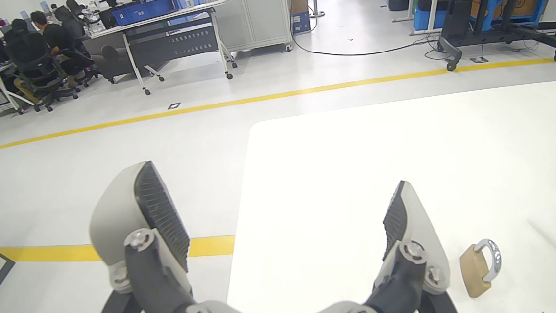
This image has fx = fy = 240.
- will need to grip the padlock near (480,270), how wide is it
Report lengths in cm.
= 4.3
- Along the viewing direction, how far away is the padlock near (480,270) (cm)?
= 23.5
